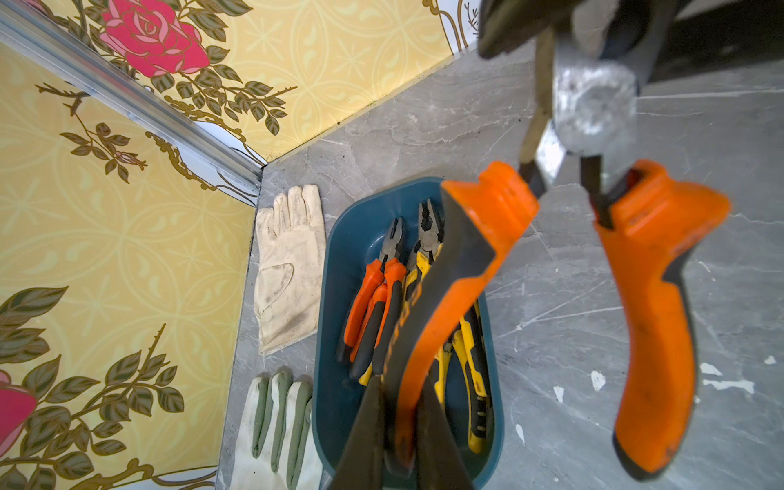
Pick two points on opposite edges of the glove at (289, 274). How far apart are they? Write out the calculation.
Actual span ≈ 24.5 cm
Endpoints: (288, 345), (291, 188)
Span in pixels = √((291 - 288)² + (345 - 188)²) = 157 px
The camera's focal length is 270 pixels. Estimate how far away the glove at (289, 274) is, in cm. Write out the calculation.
Depth = focal length · actual span / span in pixels = 270 · 24.5 / 157 = 42.1 cm
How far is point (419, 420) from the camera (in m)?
0.077
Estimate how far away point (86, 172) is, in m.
0.367
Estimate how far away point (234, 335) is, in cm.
47.6
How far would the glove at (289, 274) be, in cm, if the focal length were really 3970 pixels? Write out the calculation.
Depth = focal length · actual span / span in pixels = 3970 · 24.5 / 157 = 619.5 cm
